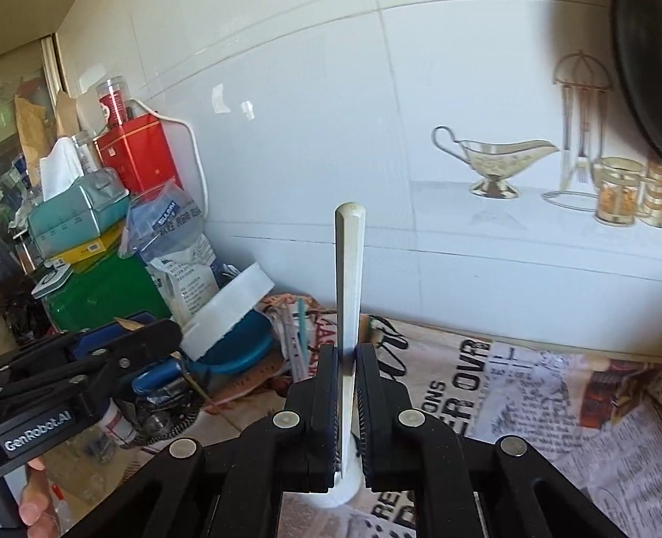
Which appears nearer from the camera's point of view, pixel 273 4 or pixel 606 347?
pixel 273 4

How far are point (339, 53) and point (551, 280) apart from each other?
357 millimetres

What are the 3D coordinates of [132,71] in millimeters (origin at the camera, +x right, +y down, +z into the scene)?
(-374, -371, 451)

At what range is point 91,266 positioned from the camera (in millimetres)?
433

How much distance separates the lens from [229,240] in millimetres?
585

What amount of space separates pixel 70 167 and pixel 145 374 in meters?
0.386

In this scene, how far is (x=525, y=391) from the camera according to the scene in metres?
0.373

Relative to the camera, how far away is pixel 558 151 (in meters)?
0.252

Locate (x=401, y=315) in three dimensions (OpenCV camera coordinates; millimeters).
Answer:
(106, 70, 486)

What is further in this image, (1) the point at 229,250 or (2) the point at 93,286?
(1) the point at 229,250

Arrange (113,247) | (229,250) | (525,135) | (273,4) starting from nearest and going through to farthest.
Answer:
(525,135), (273,4), (113,247), (229,250)

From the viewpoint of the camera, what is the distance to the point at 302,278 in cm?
54.7

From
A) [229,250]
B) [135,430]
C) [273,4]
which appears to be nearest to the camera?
[273,4]

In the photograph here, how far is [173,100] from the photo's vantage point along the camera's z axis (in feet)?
1.480

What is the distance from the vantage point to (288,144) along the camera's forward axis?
0.408 metres

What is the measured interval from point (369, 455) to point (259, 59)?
0.428 meters

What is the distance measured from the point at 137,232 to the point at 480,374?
21.13 inches

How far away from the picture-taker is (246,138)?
434mm

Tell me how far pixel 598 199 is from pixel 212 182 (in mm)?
549

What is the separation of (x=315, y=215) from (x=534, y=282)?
0.305m

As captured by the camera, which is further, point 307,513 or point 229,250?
point 229,250

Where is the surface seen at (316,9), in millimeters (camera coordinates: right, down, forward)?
(-18, -285, 279)

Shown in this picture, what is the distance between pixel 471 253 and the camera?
371 millimetres
